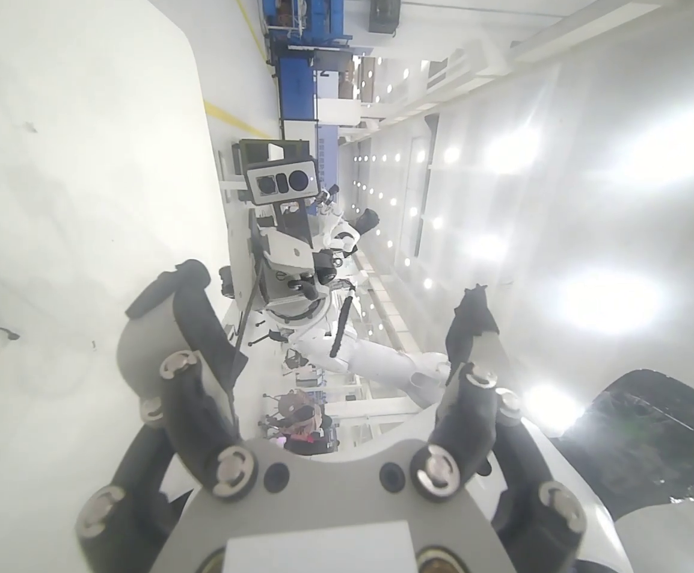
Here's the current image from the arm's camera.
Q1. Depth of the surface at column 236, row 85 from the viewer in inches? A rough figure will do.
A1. 117 in

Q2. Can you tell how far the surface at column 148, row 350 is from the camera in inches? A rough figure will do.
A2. 3 in

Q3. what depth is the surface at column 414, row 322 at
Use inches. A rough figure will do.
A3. 258 in

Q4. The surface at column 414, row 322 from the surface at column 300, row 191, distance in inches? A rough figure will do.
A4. 259 in

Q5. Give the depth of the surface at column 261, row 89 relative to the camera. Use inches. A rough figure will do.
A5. 166 in

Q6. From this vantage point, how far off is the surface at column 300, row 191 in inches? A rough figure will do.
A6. 10 in

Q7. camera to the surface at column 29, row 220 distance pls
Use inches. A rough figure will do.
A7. 9 in

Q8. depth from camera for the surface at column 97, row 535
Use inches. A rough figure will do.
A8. 2 in

